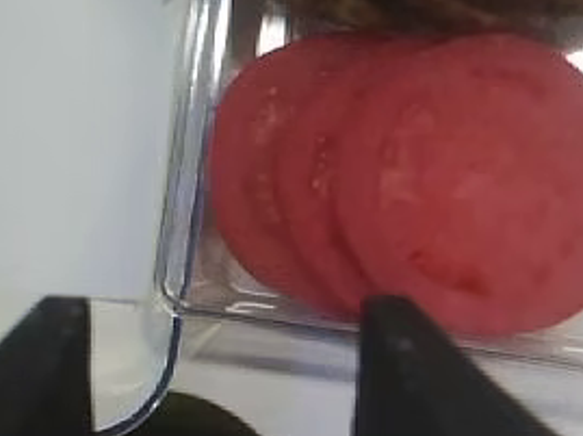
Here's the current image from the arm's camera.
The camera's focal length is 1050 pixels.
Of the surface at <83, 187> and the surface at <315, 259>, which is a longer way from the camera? the surface at <83, 187>
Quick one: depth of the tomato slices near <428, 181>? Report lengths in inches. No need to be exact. 11in
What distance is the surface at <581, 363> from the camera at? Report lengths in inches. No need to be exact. 12in
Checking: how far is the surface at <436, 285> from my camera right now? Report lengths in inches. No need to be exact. 11in
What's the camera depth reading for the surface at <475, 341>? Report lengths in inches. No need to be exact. 12in
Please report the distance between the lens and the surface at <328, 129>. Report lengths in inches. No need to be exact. 11in
